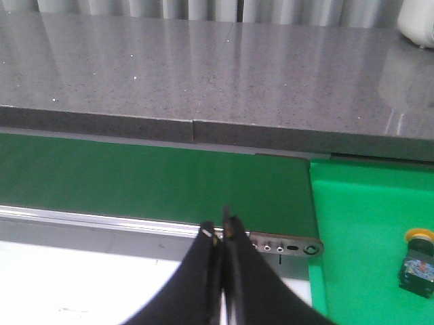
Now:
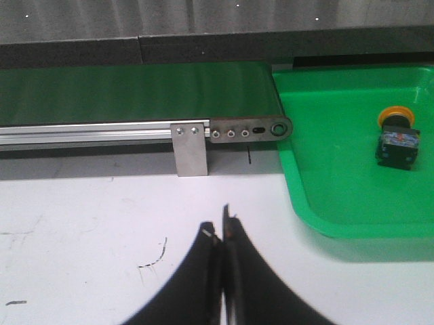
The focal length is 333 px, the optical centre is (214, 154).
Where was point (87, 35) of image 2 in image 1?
[147, 111]
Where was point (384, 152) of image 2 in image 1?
[406, 278]
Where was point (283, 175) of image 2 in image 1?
[309, 284]
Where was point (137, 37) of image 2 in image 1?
[192, 120]
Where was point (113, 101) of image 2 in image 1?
[167, 195]
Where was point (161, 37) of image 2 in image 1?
[212, 122]
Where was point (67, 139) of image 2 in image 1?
[125, 229]
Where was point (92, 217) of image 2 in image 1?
[138, 303]
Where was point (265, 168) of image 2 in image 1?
[294, 272]
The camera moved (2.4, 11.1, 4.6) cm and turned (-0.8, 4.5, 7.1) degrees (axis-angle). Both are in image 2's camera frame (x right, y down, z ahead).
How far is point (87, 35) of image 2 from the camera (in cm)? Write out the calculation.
Same point in image 1: (147, 111)
Lens distortion: small
Corrected for the turn = (147, 111) rotated by (0.8, -4.5, -7.1) degrees = (114, 116)
Parallax in y = 116 - 35 = 81 px
Pixels from centre = 116 - 154 = -38 px
Depth = (focal length * move down - pixels from centre * move ahead) / parallax = (333 * 11.1 - (-38) * 4.6) / 81 = (3696.3 - (-174.8)) / 81 = 3871.1 / 81 = 47.8 cm
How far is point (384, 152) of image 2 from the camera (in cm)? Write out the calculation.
Same point in image 1: (406, 278)
Lens distortion: small
Corrected for the turn = (406, 278) rotated by (0.8, -4.5, -7.1) degrees = (385, 246)
Parallax in y = 246 - 152 = 94 px
Pixels from centre = 246 - 154 = 92 px
Depth = (focal length * move down - pixels from centre * move ahead) / parallax = (333 * 11.1 - 92 * 4.6) / 94 = (3696.3 - 423.2) / 94 = 3273.1 / 94 = 34.8 cm
